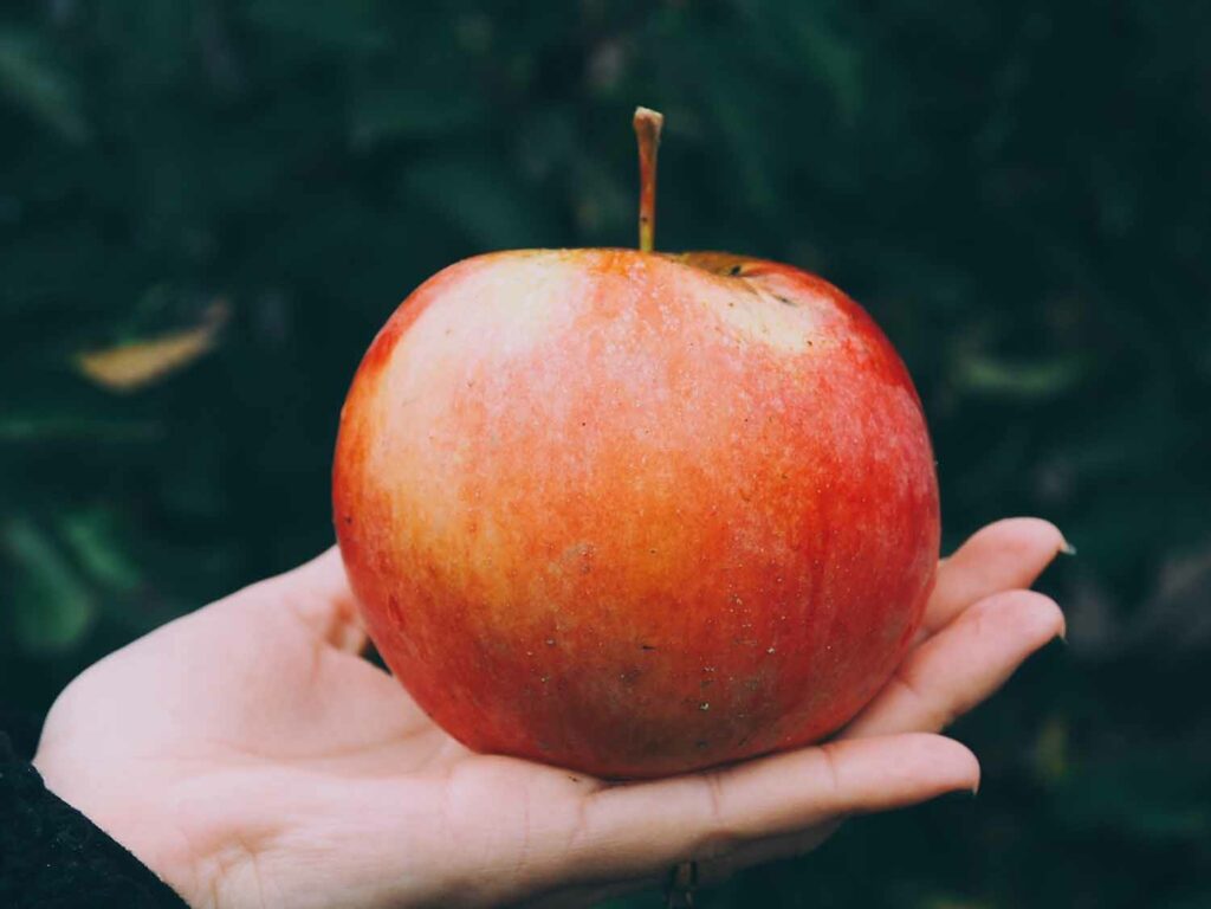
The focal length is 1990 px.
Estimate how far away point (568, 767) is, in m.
0.305
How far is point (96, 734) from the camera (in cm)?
31.0
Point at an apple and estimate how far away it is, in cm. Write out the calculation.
Pixel: (634, 505)
Edge pixels: (338, 462), (934, 545)
Size in the image = √((934 − 338)² + (545 − 462)²) = 602 px
True size ≈ 8.7 cm
Depth = focal length × true size / size in the image = 1990 × 8.7 / 602 = 28.8 cm
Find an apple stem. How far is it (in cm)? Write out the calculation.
Pixel: (648, 172)
Edge pixels: (647, 251), (648, 108)
Size in the image = √((648 − 647)² + (251 − 108)²) = 143 px
True size ≈ 2.2 cm
Depth = focal length × true size / size in the image = 1990 × 2.2 / 143 = 30.6 cm
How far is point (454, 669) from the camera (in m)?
0.298
